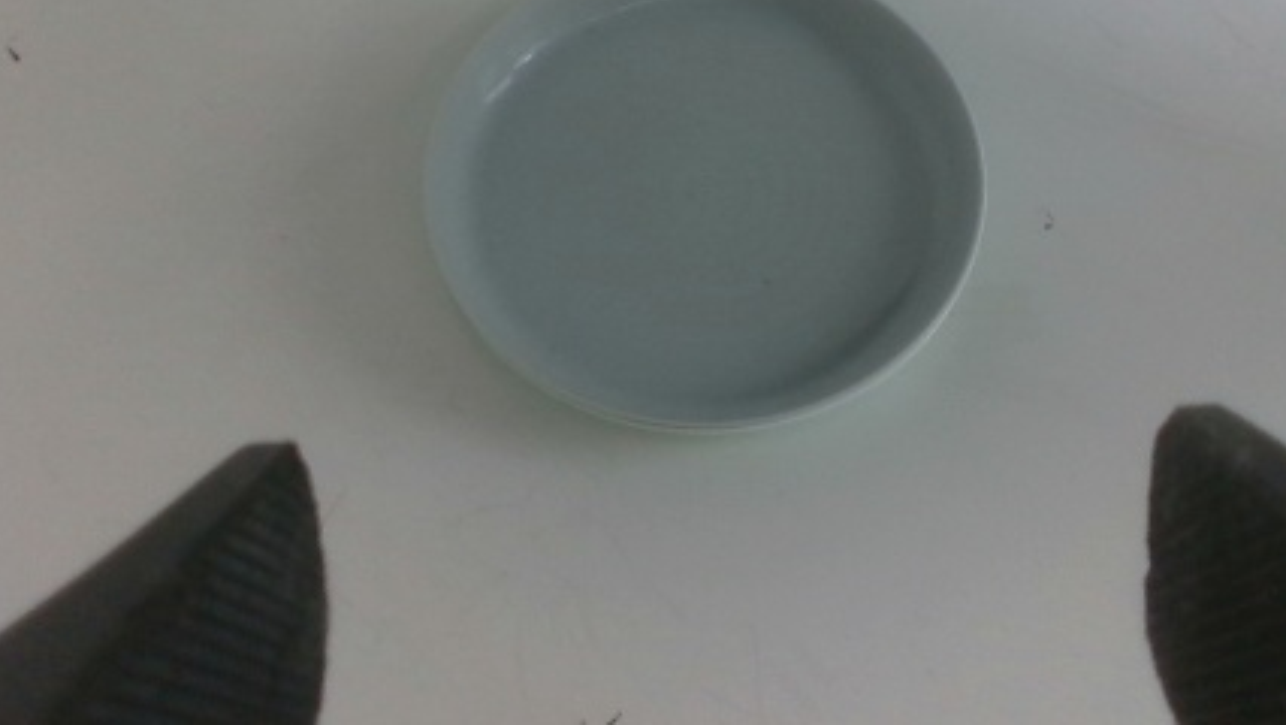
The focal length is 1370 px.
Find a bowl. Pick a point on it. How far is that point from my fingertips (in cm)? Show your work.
Where the fingertips would meet: pixel (745, 538), depth ≈ 11.9 cm
Bowl: pixel (707, 188), depth ≈ 48.6 cm
Ahead = object depth - fingertip depth = 48.6 - 11.9 = 36.7 cm
Right of the fingertips ≈ -0.1 cm
Down from the fingertips ≈ -2.9 cm
Straight-line distance = sqrt(ahead^2 + right^2 + down^2) = sqrt(36.7^2 + (-0.1)^2 + (-2.9)^2) = 36.8 cm
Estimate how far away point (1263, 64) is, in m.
0.51
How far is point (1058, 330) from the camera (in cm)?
45.4
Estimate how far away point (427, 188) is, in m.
0.46
